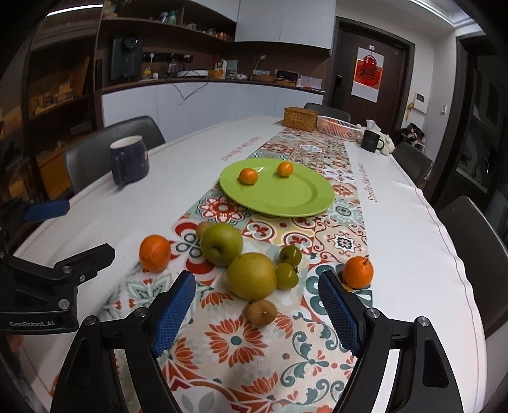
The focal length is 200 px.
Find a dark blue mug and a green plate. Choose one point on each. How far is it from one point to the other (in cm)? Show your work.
Dark blue mug: pixel (129, 154), depth ≈ 31.5 cm
Green plate: pixel (304, 194), depth ≈ 36.2 cm
Gap across the image ≈ 35.3 cm
Depth gap = 36.2 - 31.5 = 4.7 cm
Total distance = √(gap across the image² + depth gap²) = √(35.3² + 4.7²) = 35.6 cm
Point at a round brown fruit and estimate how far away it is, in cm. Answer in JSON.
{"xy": [262, 311], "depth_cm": 15.9}
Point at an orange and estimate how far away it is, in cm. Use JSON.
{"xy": [358, 270], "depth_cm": 19.8}
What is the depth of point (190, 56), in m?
1.324
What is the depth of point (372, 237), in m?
0.293
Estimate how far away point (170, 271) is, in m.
0.208
